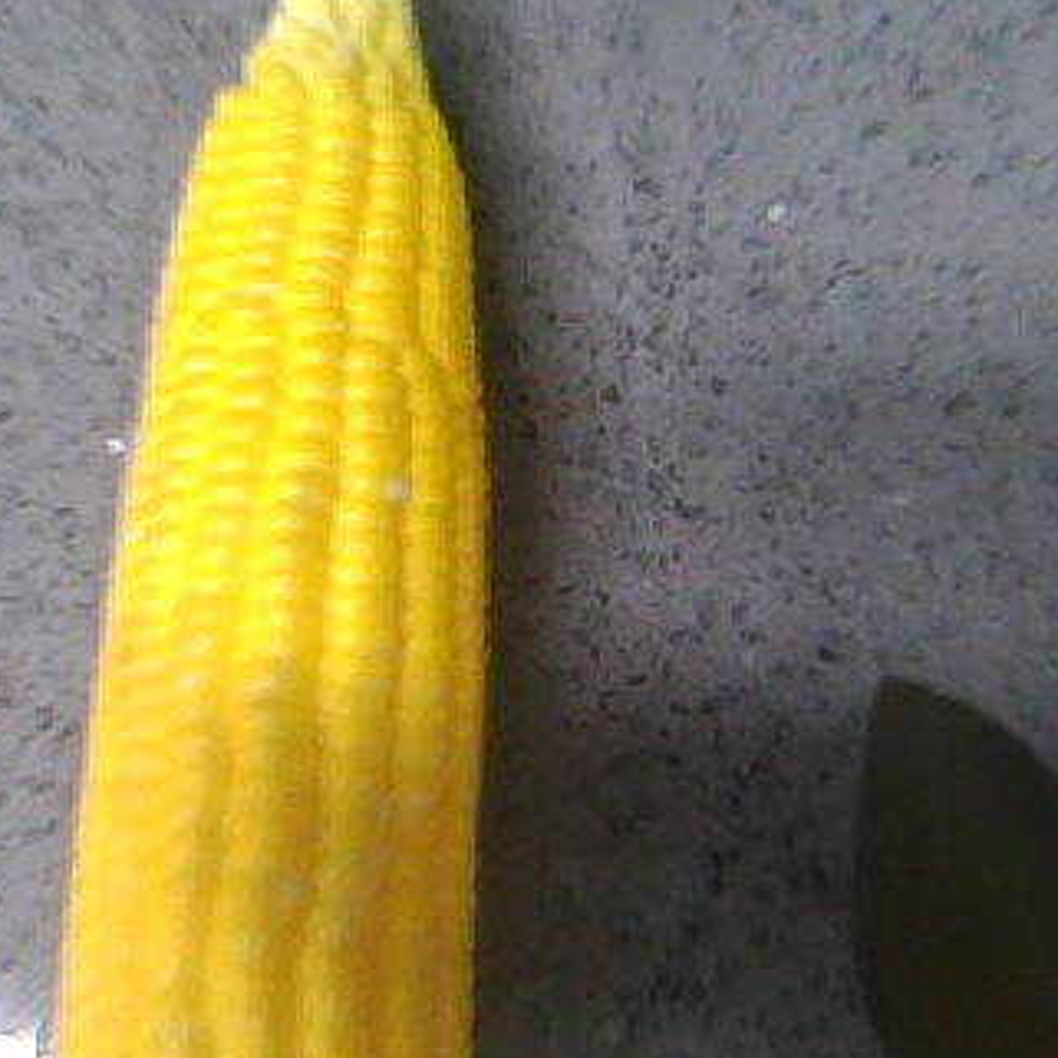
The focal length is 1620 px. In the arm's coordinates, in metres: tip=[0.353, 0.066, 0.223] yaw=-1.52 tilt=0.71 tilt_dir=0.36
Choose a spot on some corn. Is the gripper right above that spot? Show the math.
Corn: at (275, 832)
Where the gripper would land: (560, 912)
Error right in the image ≈ -0.024 m
Error up in the image ≈ 0.007 m
Image right, in the arm's axes = (cos(yaw), sin(yaw)) = (cos(-1.52), sin(-1.52)) = (0.051, -0.999)
Image up, in the arm's axes = (-sin(yaw), cos(yaw)) = (0.999, 0.051)
Move = error right × image right + error up × image up = -0.024 × (0.051, -0.999) + 0.007 × (0.999, 0.051) = (0.006, 0.024) m
New position = tip + move = (0.353, 0.066) + (0.006, 0.024) = (0.359, 0.090) m
Length of the move = √(0.006² + 0.024²) = 0.025 m
Lined up (within 0.02 m)? 0.025 ≥ 0.02, so no
